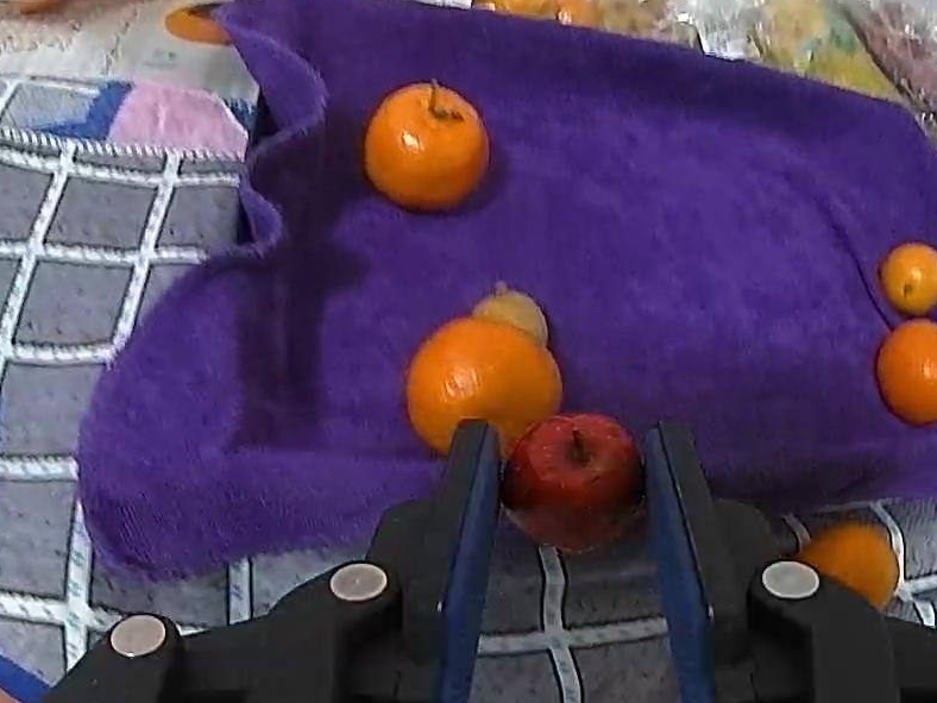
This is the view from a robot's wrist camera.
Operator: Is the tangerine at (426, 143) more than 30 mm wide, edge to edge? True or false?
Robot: True.
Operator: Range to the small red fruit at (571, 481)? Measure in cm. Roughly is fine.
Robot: I'd estimate 11 cm.
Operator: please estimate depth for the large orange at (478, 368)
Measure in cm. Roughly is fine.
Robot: 18 cm.
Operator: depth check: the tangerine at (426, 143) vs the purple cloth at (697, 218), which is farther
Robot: The purple cloth lies farther out.
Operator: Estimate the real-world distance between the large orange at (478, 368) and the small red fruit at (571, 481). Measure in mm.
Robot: That's roughly 75 mm.
